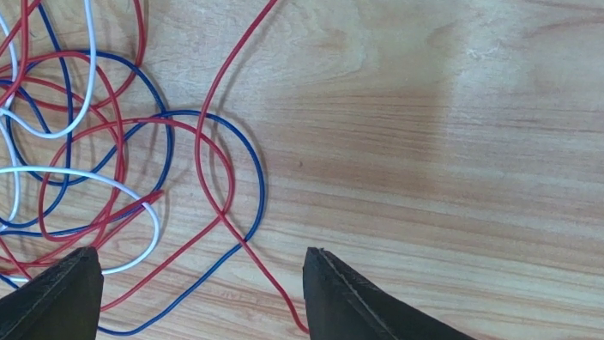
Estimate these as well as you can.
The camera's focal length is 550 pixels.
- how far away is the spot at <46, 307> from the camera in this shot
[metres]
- The spot at <46, 307> sits about 0.092 m away.
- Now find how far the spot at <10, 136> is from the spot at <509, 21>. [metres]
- Looks like 0.195 m.
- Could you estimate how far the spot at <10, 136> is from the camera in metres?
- Maybe 0.225 m.
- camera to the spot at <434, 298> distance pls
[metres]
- The camera is 0.216 m from the spot at <434, 298>.
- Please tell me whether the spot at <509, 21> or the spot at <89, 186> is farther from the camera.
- The spot at <89, 186> is further.
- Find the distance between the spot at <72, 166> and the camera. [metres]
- Somewhere near 0.225 m.
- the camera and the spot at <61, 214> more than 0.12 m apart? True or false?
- True
